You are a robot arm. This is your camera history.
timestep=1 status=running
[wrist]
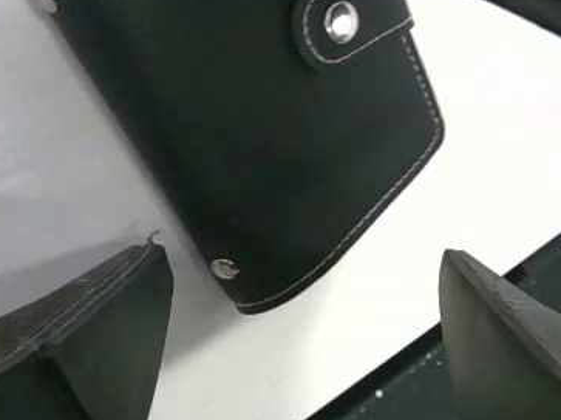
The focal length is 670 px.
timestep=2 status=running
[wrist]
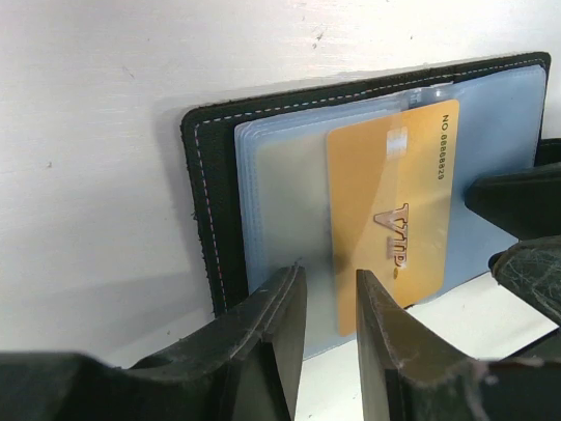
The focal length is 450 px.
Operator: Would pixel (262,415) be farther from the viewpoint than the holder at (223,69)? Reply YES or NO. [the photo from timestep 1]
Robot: YES
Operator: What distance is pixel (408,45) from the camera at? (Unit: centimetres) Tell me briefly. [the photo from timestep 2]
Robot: Roughly 14.8 centimetres from the viewpoint.
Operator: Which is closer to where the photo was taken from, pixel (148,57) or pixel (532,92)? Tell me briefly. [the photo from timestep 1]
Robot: Pixel (148,57) is closer.
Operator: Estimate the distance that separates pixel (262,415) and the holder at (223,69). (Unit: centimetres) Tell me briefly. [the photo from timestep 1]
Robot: It's about 10.3 centimetres.
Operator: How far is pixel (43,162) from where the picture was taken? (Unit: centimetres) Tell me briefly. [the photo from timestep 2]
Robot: That's 11.5 centimetres.
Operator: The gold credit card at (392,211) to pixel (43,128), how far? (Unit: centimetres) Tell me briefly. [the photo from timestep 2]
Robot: Somewhere around 10.8 centimetres.
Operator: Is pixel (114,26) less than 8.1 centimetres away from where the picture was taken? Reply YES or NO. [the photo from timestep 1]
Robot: NO
